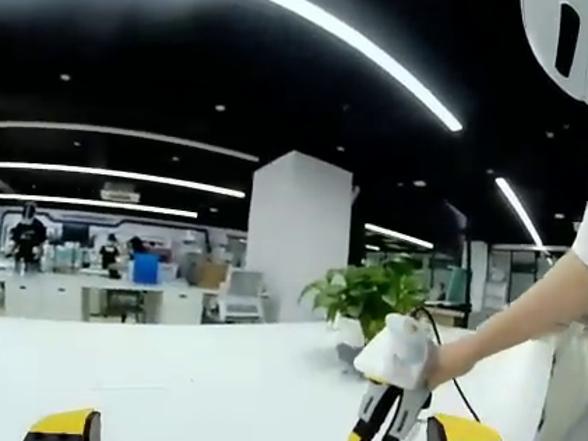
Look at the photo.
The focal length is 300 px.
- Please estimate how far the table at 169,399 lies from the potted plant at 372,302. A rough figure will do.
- They're about 0.6m apart.
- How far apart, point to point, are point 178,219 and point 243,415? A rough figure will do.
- Approximately 4.4m.
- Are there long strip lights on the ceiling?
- Yes, there are long strip lights on the dark ceiling.
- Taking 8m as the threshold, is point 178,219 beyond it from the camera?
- no
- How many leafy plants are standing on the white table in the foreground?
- There is one leafy plant on the table.
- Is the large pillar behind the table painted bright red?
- No, the pillar is white.
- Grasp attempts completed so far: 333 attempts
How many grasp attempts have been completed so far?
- 333 attempts
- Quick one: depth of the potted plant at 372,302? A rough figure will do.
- Its depth is about 0.8m.
